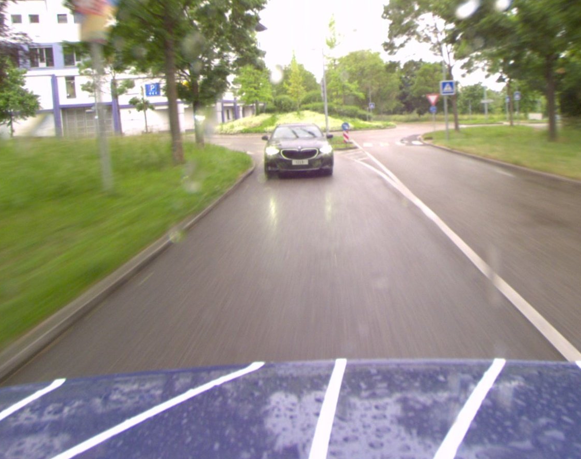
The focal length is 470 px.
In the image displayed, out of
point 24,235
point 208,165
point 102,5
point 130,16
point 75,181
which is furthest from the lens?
point 208,165

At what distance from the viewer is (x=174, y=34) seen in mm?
14127

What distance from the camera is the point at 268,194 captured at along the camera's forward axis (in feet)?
35.4

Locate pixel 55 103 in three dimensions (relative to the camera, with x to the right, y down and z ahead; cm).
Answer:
(-2974, -1631, 6188)

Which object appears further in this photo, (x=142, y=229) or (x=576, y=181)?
(x=576, y=181)

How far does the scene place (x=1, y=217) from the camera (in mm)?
7659

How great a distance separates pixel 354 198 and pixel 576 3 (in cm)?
756

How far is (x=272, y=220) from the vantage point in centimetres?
813

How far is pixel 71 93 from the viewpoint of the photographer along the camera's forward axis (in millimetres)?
63358

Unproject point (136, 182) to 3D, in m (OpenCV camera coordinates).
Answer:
(-3.48, -1.14, 11.32)

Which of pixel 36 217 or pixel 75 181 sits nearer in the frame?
pixel 36 217

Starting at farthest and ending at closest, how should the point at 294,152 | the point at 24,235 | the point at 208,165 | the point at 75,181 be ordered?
the point at 208,165 → the point at 294,152 → the point at 75,181 → the point at 24,235

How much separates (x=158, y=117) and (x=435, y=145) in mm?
48716

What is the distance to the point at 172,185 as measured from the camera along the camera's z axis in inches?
429

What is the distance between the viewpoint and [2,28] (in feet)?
85.9

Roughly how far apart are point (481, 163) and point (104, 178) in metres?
11.1

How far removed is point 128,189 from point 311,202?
374cm

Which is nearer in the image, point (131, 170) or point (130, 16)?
point (130, 16)

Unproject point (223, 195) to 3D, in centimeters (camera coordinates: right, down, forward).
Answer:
(-133, -73, 1000)

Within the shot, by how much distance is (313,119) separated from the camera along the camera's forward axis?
42553 millimetres

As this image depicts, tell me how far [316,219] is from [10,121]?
5859cm

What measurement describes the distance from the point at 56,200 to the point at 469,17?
15.4 meters

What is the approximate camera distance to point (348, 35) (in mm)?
49529
